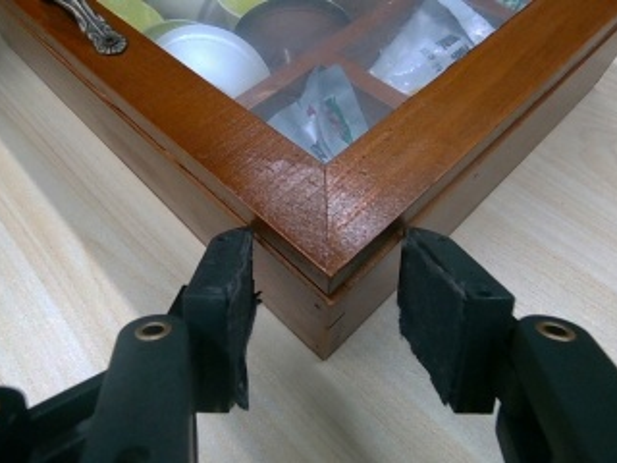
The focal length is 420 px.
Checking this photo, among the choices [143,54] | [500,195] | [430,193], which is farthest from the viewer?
[500,195]

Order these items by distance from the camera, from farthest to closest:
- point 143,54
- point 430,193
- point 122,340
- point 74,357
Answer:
1. point 74,357
2. point 143,54
3. point 430,193
4. point 122,340

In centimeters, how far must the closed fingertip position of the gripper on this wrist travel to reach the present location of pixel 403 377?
5.7

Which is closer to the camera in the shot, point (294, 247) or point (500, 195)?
point (294, 247)

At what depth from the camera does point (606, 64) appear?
192 millimetres

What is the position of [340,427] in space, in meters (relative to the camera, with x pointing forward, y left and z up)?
(0.131, -0.010, -0.061)

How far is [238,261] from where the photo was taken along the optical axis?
0.08 metres

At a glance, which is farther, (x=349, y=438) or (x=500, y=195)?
(x=500, y=195)

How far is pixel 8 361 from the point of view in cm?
14.1

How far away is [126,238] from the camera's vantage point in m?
0.17

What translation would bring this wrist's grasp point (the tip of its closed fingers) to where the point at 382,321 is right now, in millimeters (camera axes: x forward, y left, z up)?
(37, -22, -25)

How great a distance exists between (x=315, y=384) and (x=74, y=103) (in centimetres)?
16.2

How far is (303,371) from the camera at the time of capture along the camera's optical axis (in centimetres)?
14.0

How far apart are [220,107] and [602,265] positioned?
15.1 cm

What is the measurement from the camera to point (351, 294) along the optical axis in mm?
90

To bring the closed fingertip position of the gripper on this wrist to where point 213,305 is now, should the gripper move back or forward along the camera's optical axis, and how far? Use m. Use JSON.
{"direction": "back", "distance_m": 0.044}

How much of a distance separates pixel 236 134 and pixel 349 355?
0.274 feet

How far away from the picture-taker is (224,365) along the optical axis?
0.07 metres

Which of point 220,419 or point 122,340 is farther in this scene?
point 220,419

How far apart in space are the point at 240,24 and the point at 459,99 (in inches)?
3.74

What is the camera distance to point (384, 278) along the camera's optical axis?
110 mm

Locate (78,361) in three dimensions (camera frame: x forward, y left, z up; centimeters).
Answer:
(14.1, 8.0, -4.5)

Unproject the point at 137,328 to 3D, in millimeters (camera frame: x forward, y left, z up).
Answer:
(67, 28, -16)

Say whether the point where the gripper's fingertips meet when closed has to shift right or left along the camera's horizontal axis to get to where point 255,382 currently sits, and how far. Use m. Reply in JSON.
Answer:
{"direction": "left", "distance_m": 0.022}

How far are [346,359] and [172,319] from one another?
87 mm

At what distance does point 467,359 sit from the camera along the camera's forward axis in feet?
0.24

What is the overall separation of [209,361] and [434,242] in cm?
5.0
